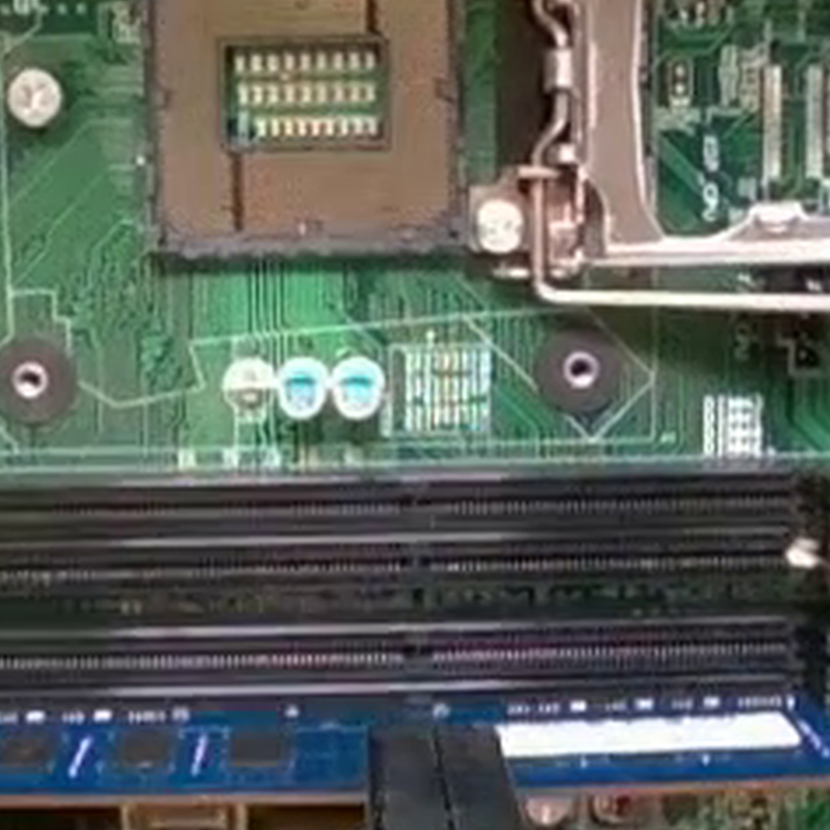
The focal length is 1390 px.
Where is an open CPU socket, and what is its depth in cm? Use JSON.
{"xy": [316, 99], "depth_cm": 18.5}
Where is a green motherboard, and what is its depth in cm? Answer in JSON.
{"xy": [22, 271], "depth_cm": 18.8}
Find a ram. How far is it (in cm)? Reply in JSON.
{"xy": [92, 754], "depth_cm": 17.8}
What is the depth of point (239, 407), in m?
0.190
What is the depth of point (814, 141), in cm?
18.6
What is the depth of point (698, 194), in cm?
18.6
